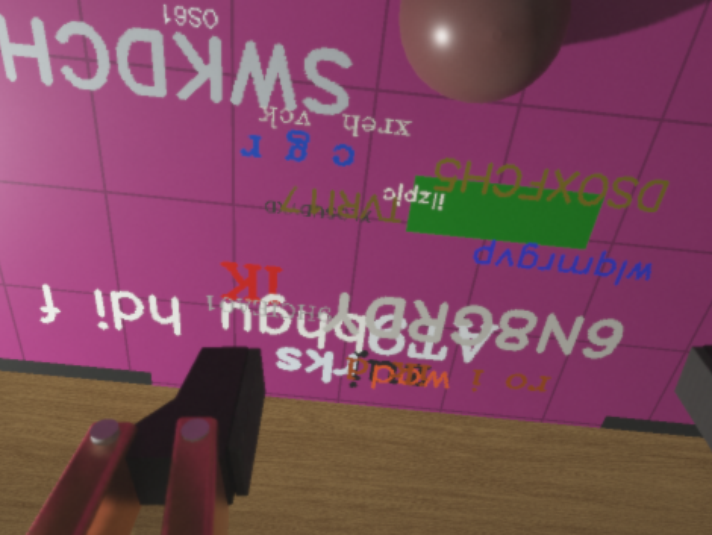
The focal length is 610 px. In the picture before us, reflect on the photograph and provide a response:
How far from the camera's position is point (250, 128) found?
7.26 inches

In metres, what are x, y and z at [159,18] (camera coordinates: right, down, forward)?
(-0.054, -0.068, 0.168)

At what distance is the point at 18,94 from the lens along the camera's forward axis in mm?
180

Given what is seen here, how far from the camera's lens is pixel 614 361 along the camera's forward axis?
0.231m

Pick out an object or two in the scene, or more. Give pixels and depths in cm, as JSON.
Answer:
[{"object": "ball", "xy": [485, 11], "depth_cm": 12.9}]

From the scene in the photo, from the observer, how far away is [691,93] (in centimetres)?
17.7

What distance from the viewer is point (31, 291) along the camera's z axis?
0.219 m

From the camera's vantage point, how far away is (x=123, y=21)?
0.169 metres

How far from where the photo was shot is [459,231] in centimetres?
20.2

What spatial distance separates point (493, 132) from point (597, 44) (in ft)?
0.117

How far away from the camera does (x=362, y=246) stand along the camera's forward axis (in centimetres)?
20.6

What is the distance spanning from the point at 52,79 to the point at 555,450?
1.621 metres

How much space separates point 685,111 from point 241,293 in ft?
0.497

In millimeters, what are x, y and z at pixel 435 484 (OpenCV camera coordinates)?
(218, 597, 1667)

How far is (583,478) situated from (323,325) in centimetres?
163.9
